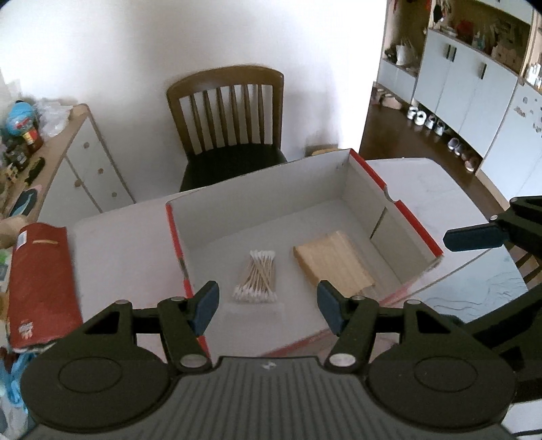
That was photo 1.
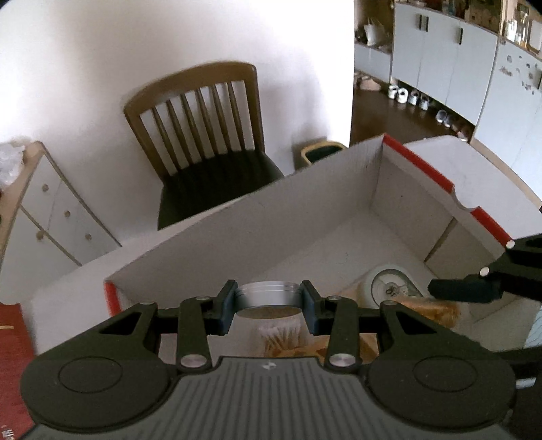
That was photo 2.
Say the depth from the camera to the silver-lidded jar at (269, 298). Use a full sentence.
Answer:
From the lens, the silver-lidded jar at (269, 298) is about 129 millimeters away.
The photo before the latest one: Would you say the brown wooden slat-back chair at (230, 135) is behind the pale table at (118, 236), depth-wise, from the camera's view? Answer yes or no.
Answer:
yes
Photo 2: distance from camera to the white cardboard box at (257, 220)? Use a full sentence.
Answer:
The estimated depth of the white cardboard box at (257, 220) from the camera is 205 millimeters.
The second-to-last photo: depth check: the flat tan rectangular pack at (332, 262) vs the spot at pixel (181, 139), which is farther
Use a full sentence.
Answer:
Seen from the camera, of the flat tan rectangular pack at (332, 262) and the spot at pixel (181, 139) the further one is the spot at pixel (181, 139).
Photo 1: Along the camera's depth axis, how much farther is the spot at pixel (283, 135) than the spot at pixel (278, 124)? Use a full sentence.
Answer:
Relative to the spot at pixel (278, 124), the spot at pixel (283, 135) is further back by 180 millimeters.
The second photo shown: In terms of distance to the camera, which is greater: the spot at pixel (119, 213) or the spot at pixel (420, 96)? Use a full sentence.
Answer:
As for the spot at pixel (119, 213) and the spot at pixel (420, 96), the farther away is the spot at pixel (420, 96).
